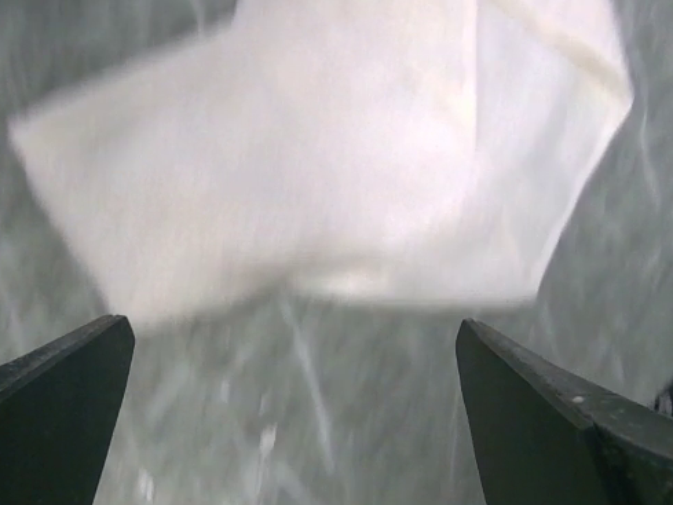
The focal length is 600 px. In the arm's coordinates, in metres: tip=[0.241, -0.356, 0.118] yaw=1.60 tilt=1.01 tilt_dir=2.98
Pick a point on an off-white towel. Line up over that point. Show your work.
Off-white towel: pixel (344, 152)
Spot straight below the gripper: (229, 326)
Error right in the image ≈ 0.048 m
Error up in the image ≈ 0.077 m
Image right, in the arm's axes = (cos(yaw), sin(yaw)) = (cos(1.60), sin(1.60)) = (-0.029, 1.000)
Image up, in the arm's axes = (-sin(yaw), cos(yaw)) = (-1.000, -0.029)
Move = error right * image right + error up * image up = 0.048 * (-0.029, 1.000) + 0.077 * (-1.000, -0.029) = (-0.078, 0.046) m
Target = tip + move = (0.241, -0.356) + (-0.078, 0.046) = (0.163, -0.310) m
Distance to move = sqrt((-0.078)^2 + 0.046^2) = 0.091 m
Lined up already (within 0.02 m)? 0.091 >= 0.02, so no
